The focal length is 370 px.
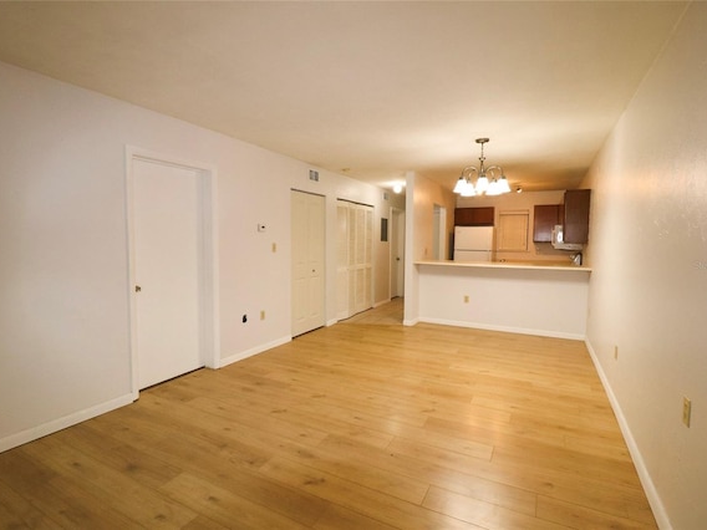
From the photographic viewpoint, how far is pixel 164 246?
10.8ft

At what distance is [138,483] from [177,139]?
266cm

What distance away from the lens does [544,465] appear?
2191 millimetres

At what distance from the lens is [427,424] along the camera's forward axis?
2.65 meters

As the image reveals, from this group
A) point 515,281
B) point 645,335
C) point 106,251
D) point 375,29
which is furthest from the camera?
point 515,281

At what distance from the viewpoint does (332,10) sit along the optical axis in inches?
67.4

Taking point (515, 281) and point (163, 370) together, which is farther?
point (515, 281)

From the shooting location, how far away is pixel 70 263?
2494mm

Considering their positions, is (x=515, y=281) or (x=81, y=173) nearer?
(x=81, y=173)

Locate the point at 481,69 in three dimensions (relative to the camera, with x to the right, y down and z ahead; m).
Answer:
(0.78, -1.21, 2.31)

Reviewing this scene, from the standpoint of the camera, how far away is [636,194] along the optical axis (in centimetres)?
254

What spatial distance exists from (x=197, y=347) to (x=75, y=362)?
1.22 metres

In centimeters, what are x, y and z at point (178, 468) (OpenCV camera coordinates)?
(-102, 118, 211)

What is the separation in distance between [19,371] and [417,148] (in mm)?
3989

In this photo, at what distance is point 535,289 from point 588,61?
11.6 ft

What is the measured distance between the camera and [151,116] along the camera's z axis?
9.85 ft

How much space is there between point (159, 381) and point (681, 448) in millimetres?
3607

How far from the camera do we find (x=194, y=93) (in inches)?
105

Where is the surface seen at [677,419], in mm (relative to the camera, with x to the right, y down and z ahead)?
(1403, 672, 1657)

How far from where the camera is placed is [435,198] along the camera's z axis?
6682mm

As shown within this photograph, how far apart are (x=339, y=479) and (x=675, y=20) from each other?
112 inches

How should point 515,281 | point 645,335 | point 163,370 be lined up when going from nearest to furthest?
1. point 645,335
2. point 163,370
3. point 515,281

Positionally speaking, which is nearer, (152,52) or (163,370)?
(152,52)
